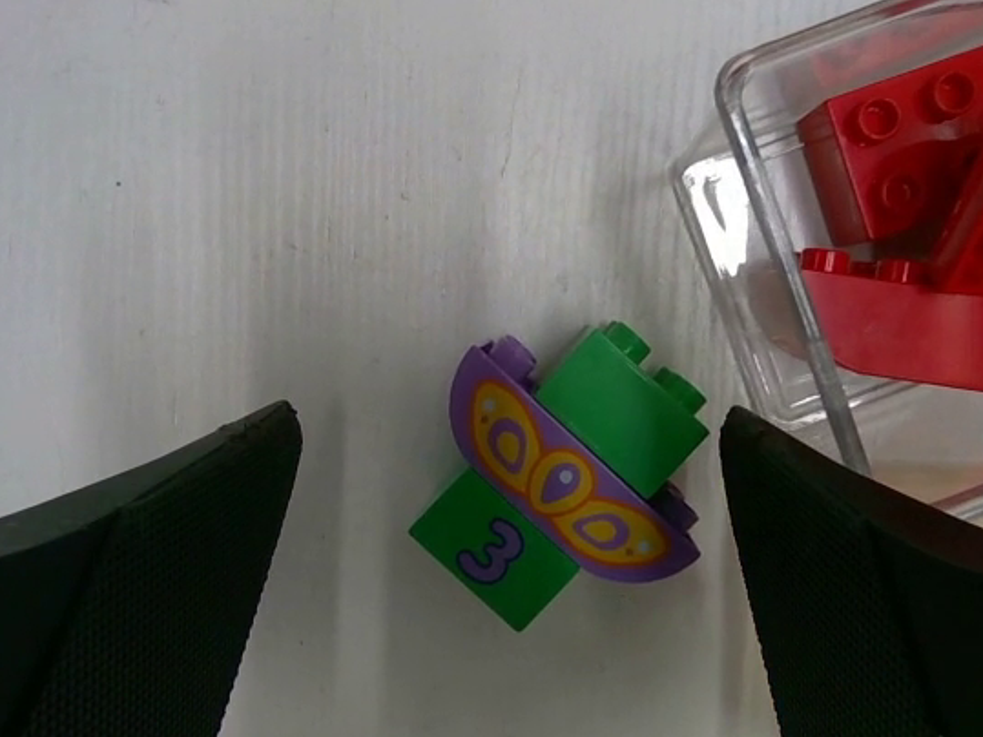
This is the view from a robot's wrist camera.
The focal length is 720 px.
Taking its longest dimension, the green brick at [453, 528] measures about 3.1 centimetres.
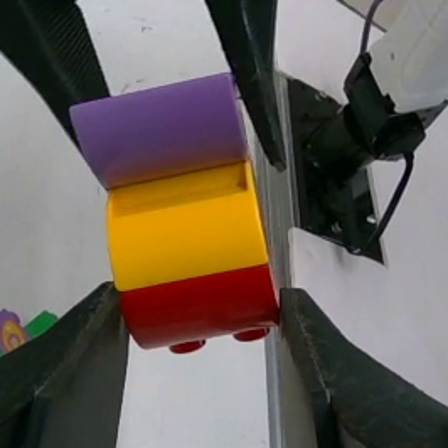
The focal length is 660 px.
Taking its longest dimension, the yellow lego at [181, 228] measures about 3.0 centimetres.
